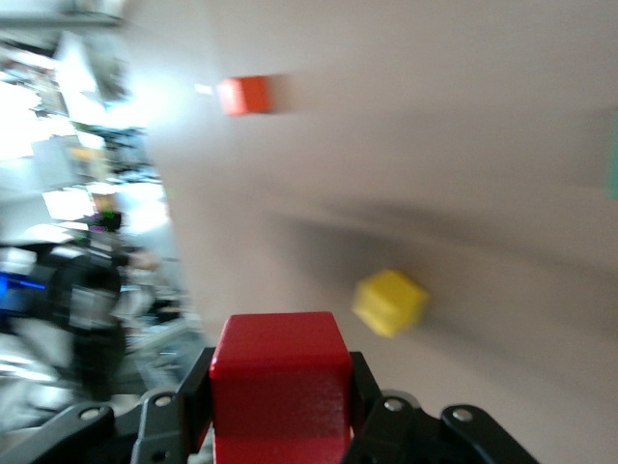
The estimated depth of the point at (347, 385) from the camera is 5.3 inches.
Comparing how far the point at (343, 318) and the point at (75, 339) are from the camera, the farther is the point at (343, 318).
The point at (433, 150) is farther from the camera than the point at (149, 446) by 10.1 inches.
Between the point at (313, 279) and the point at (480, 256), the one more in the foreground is the point at (480, 256).
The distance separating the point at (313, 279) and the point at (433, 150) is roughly 12.7 inches.
